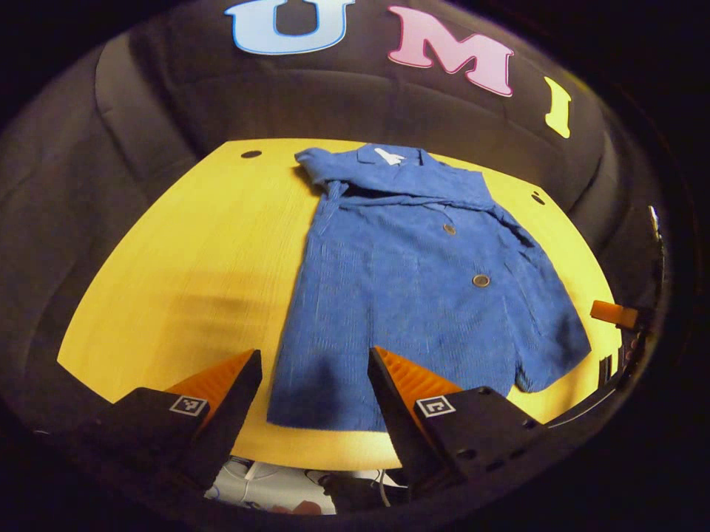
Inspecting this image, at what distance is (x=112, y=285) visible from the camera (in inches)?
7.87

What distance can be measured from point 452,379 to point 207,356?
226 millimetres

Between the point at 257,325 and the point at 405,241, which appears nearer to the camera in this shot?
the point at 257,325

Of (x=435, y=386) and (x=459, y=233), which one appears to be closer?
(x=435, y=386)

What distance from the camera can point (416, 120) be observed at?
52.9 cm

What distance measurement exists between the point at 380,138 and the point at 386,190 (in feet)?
1.287

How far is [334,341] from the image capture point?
19.6 cm

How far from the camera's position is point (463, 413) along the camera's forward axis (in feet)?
0.219

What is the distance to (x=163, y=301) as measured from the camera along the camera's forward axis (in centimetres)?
20.2

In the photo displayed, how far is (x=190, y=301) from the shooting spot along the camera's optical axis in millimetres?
210

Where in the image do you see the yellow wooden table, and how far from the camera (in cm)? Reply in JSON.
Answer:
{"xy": [189, 258], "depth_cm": 25.1}

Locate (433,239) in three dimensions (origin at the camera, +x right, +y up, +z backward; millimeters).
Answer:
(104, 40, -298)

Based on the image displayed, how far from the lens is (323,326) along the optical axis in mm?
204

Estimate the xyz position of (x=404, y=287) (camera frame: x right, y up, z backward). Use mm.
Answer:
(53, -26, -246)

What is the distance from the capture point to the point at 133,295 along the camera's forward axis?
19.8cm

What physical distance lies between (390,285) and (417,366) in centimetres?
13.4

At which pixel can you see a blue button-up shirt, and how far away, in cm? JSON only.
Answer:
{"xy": [418, 295], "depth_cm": 24.1}

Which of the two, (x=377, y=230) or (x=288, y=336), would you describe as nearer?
(x=288, y=336)

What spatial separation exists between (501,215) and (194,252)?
19.67 inches
